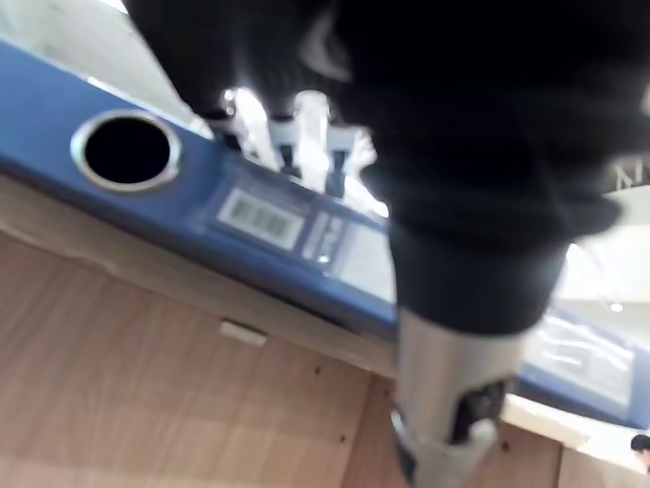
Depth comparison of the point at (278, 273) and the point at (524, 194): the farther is the point at (278, 273).
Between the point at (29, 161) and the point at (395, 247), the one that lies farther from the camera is the point at (29, 161).
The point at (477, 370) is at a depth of 61 mm.
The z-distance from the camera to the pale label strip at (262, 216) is 99 mm.
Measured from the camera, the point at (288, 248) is 98 mm away.
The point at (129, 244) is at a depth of 108 mm.
